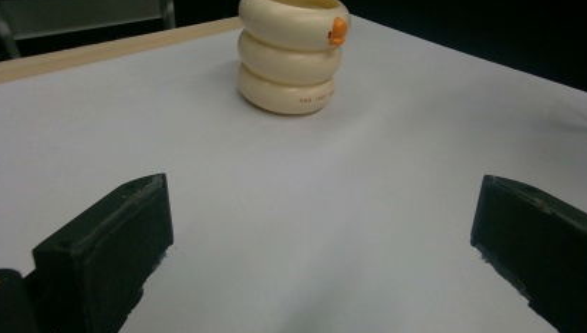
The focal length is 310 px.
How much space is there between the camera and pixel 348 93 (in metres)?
0.372

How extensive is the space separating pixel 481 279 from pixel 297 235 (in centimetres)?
12.2

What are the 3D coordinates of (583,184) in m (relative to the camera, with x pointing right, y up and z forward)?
(0.287, -0.018, 0.302)

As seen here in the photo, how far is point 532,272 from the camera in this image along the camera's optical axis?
7.0cm

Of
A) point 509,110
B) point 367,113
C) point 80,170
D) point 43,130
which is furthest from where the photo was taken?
point 509,110

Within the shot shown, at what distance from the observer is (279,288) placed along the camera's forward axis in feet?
0.565

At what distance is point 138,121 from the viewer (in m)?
0.267

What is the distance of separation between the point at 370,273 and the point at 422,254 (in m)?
0.044

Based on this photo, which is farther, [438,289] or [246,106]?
[246,106]

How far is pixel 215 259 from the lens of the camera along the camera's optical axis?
0.179m

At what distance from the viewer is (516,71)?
51.9 cm

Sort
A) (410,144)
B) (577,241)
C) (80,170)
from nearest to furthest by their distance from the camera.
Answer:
1. (577,241)
2. (80,170)
3. (410,144)

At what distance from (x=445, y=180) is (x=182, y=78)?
0.933 feet

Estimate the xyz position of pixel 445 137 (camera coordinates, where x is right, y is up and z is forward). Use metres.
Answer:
(0.162, 0.031, 0.328)

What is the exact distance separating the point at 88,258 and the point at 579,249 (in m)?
0.094

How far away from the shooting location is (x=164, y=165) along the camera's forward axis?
0.757 ft

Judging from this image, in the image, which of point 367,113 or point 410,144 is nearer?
point 410,144

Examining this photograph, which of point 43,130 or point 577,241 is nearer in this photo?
point 577,241

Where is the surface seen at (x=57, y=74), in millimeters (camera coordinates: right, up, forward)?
(-235, 91, 305)

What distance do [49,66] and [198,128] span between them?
23.5cm

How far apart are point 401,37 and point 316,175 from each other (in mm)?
459

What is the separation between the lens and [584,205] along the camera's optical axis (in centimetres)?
27.6

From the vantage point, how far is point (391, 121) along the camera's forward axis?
33.6cm
